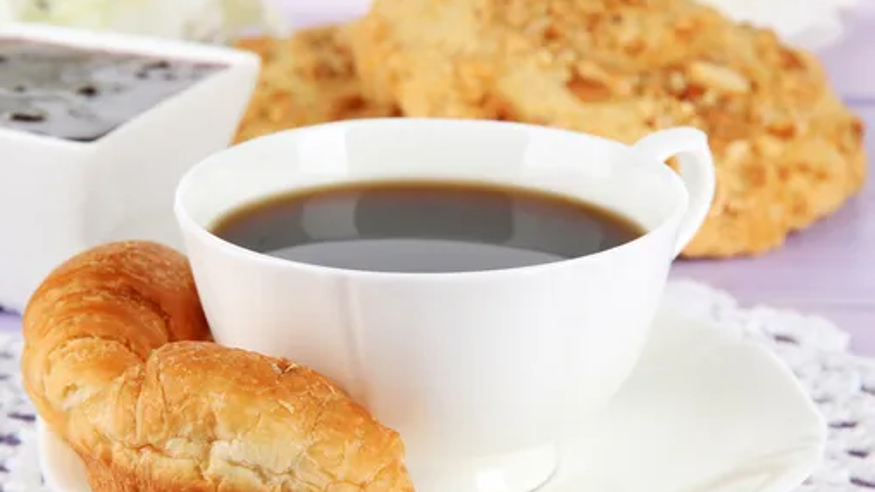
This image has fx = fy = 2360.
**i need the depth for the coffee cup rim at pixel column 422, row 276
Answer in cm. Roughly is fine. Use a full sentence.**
By my estimate, the coffee cup rim at pixel column 422, row 276 is 43 cm from the camera.

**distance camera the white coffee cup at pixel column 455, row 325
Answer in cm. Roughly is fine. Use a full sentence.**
The white coffee cup at pixel column 455, row 325 sits 44 cm from the camera.

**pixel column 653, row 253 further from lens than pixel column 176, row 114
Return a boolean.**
false

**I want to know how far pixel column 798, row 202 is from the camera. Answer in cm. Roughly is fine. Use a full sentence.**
The camera sees pixel column 798, row 202 at a depth of 64 cm.

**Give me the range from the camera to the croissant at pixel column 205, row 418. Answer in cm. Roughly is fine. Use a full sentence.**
Relative to the camera, the croissant at pixel column 205, row 418 sits at a depth of 43 cm.

